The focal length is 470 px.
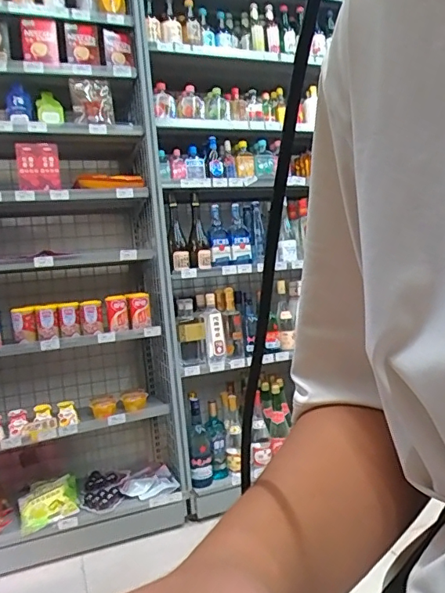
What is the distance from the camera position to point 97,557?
1.396 metres

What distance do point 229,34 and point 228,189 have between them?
0.608m

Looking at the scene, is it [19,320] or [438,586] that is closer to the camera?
[438,586]

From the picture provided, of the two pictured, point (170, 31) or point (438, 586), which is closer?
point (438, 586)

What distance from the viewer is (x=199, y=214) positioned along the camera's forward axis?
1641 millimetres

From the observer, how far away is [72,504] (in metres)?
1.461

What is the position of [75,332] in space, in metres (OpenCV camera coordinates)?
(-0.465, 0.113, 1.482)

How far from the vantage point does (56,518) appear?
1411mm

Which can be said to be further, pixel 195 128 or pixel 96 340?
pixel 195 128

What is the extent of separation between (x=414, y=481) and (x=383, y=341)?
81 millimetres

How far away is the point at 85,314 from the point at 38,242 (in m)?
0.420

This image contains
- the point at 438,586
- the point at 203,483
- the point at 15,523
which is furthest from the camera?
the point at 203,483

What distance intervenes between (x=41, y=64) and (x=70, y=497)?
1.367 metres

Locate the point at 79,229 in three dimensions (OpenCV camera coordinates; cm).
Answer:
(-53.7, -25.2, 175.9)

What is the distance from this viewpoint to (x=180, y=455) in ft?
5.151

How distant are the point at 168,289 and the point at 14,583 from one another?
0.958 metres

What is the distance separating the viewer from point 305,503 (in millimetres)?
225

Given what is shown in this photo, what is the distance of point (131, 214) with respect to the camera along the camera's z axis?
1.808 metres

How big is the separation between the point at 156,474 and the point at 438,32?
161.7 cm

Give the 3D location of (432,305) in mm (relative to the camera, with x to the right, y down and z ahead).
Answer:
(99, 4, 221)

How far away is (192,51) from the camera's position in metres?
1.653

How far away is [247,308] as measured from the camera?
167.1 cm

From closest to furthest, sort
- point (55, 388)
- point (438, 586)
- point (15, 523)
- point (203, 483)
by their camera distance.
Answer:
point (438, 586) < point (15, 523) < point (203, 483) < point (55, 388)
